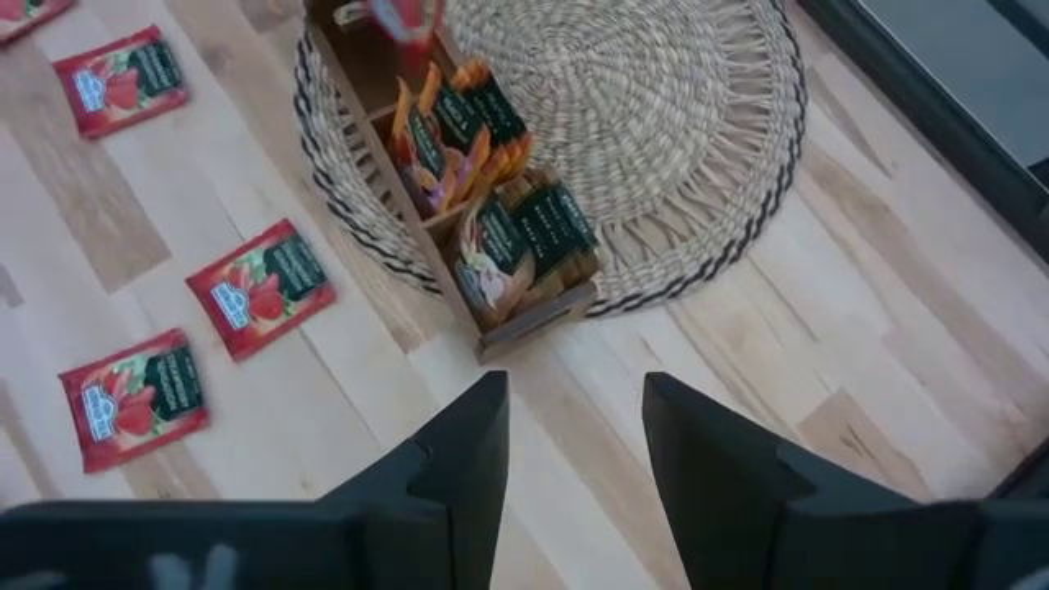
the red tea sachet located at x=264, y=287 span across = 7.4cm
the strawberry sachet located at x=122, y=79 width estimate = 7.3cm
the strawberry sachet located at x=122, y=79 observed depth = 36.9cm
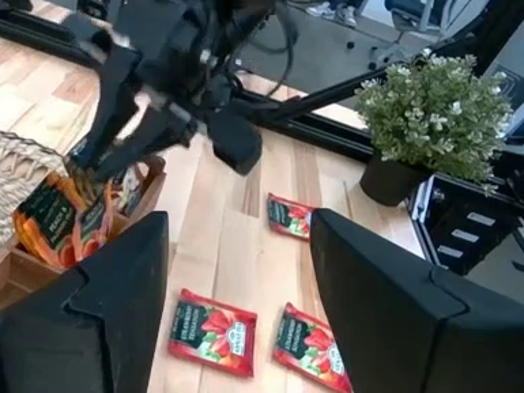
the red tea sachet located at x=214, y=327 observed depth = 39.1cm
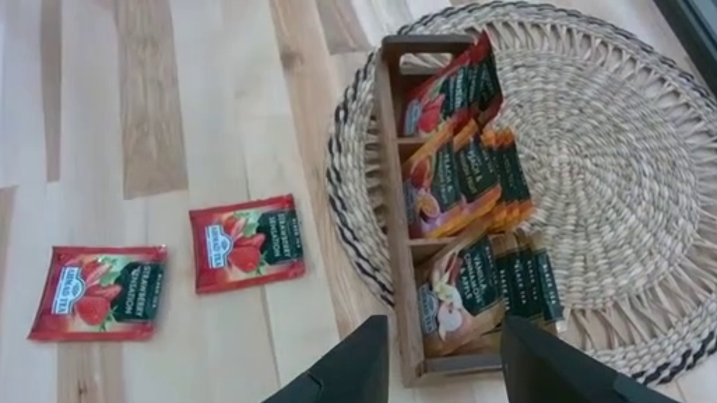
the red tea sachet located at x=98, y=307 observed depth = 29.8cm
